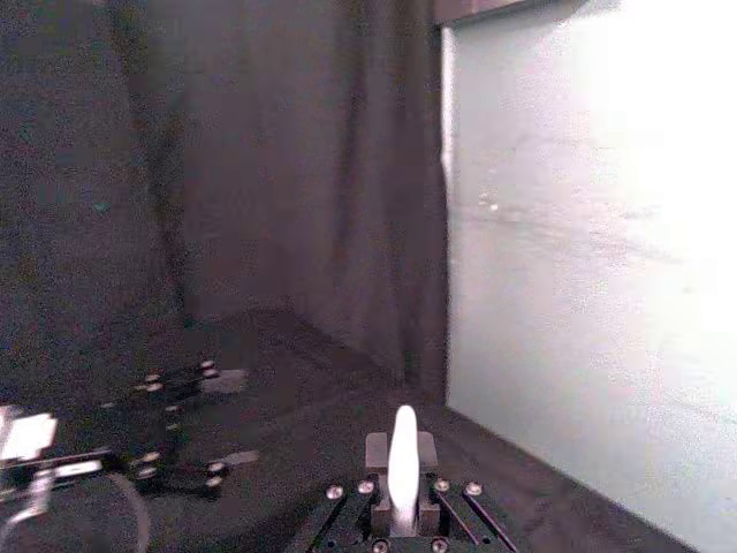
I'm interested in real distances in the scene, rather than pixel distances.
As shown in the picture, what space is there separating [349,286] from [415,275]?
12.8 cm

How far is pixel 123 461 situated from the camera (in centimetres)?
29.6

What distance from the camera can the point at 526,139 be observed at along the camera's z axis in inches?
27.92

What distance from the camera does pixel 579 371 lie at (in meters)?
0.72

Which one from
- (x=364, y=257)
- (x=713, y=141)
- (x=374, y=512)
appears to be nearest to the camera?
(x=374, y=512)

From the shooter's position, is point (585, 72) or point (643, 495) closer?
point (585, 72)

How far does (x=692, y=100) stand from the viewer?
1.744ft

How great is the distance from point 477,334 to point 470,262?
14.3 cm

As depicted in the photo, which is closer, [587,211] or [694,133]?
[694,133]

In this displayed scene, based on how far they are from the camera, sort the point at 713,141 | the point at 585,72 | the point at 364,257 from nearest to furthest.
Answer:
the point at 713,141 < the point at 585,72 < the point at 364,257

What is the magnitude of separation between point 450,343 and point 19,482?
0.76m

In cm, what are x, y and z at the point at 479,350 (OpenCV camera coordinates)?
(21.7, 14.2, 88.0)

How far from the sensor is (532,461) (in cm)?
43.3

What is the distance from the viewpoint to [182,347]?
719 millimetres

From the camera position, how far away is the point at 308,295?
2.873 ft

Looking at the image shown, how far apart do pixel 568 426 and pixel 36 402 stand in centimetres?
79.7

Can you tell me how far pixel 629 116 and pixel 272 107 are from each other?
0.53 metres

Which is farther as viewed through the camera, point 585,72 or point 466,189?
point 466,189

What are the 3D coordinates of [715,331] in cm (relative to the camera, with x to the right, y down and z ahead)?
(43.6, 6.7, 56.4)

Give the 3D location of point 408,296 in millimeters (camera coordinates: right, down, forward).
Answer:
(79, 37, 889)

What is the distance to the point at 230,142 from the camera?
0.73 meters

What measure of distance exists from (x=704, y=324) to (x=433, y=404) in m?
0.36

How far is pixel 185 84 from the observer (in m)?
0.67
